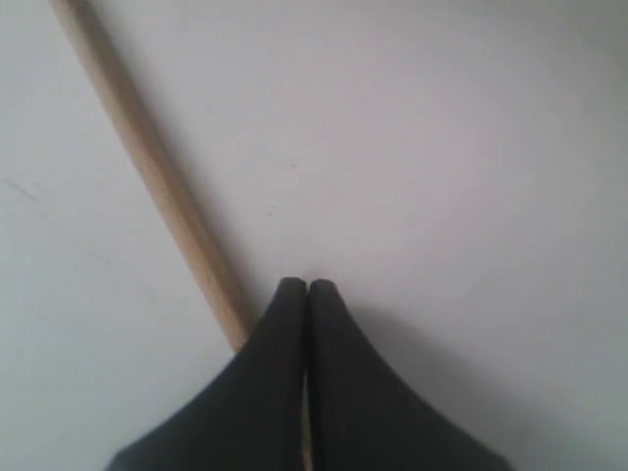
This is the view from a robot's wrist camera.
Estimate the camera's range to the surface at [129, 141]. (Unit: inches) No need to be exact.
It's roughly 5 in from the lens.
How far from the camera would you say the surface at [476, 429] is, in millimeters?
The depth is 130 mm.
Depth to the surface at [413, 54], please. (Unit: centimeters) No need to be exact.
Depth: 13 cm.
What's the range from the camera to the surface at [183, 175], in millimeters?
Roughly 132 mm.
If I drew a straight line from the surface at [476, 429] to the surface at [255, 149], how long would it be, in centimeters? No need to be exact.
I'd say 10 cm.
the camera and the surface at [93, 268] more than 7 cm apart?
yes
